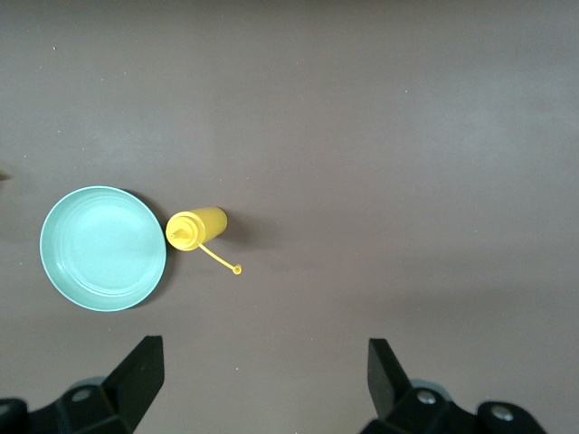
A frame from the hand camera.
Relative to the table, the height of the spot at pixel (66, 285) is 18 mm.
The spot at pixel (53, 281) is 27 mm above the table.
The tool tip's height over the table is 395 mm.
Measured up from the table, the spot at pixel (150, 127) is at 0 mm.
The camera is 552 mm above the table.
